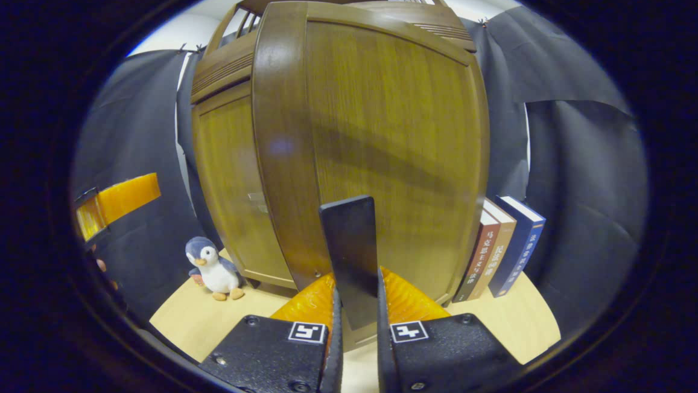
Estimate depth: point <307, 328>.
6.4 cm.
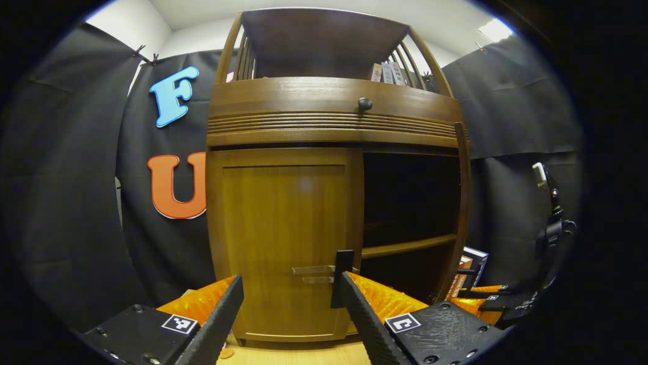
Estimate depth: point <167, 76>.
56.9 cm.
